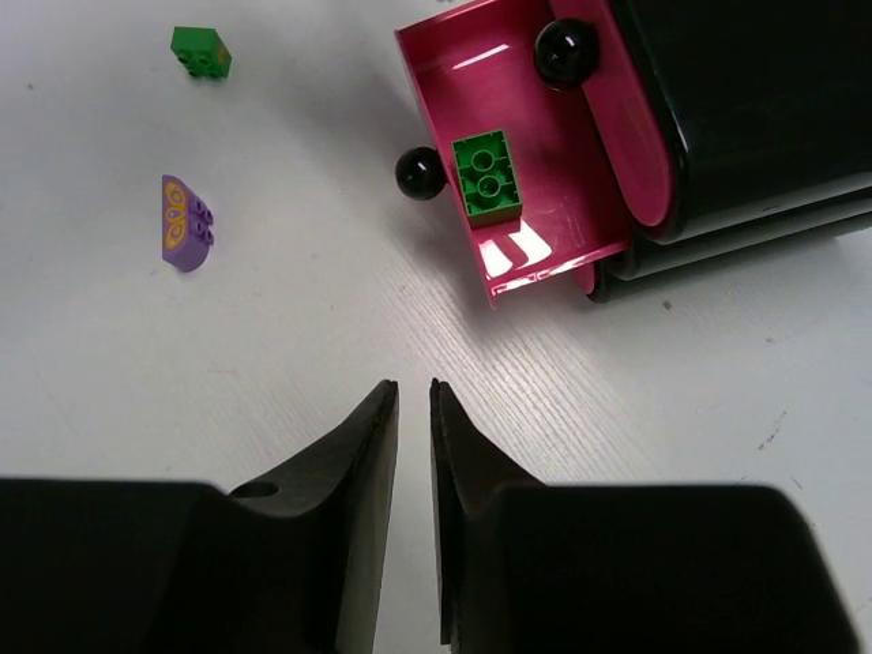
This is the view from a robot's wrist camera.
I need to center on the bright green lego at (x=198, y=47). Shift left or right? left
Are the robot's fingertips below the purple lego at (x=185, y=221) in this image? yes
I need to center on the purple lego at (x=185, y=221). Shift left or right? left
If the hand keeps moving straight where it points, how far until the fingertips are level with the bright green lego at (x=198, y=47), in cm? about 33.5 cm
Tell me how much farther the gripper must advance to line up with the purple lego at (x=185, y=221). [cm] about 21.3 cm
